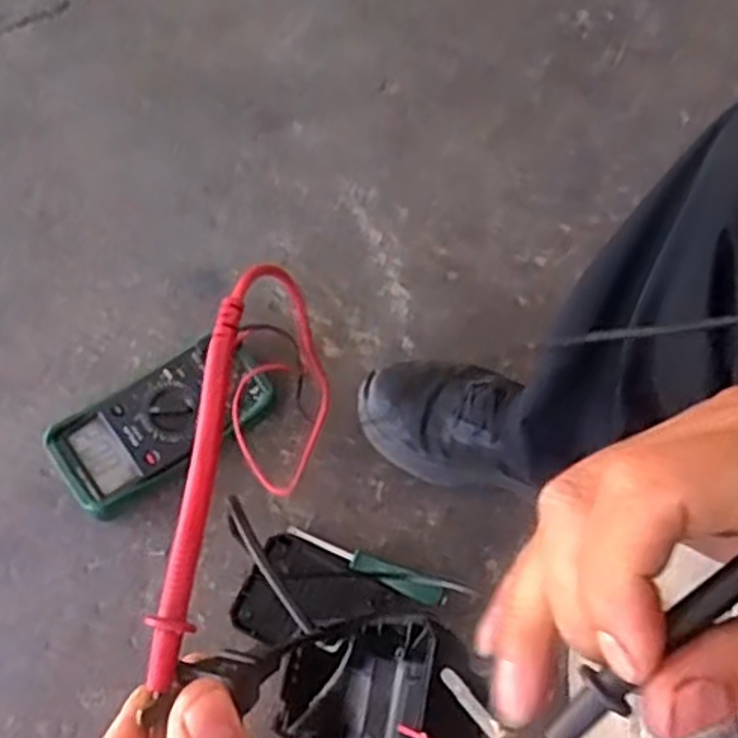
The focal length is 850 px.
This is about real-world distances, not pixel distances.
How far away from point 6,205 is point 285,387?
36.0 cm

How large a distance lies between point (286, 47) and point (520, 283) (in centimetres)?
37.1

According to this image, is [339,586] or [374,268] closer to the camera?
[339,586]

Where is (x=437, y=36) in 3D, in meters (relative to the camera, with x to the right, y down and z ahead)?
(0.070, -0.355, 0.973)

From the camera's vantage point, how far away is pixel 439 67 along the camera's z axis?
0.965 meters

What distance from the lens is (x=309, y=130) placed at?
3.028ft

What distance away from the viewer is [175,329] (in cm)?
83.2

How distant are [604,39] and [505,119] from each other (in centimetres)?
13.4

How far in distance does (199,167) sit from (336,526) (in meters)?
0.403

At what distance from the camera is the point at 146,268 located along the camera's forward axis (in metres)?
0.854

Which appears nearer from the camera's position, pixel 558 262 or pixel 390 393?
pixel 390 393

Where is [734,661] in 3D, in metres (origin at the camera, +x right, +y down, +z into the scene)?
(0.081, 0.066, 0.192)

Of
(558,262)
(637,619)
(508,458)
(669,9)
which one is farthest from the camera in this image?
(669,9)

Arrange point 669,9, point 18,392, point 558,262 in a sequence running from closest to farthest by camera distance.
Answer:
point 18,392 → point 558,262 → point 669,9

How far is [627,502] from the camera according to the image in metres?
0.194

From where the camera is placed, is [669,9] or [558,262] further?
[669,9]

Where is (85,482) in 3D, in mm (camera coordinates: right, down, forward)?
(-248, 99, 713)

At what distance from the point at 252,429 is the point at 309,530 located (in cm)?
11.1

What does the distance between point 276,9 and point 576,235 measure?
16.48 inches

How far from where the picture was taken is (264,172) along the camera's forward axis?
2.975 ft

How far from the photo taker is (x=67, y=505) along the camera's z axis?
2.453ft

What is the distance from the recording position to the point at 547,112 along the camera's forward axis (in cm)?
94.9

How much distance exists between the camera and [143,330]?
0.829 m
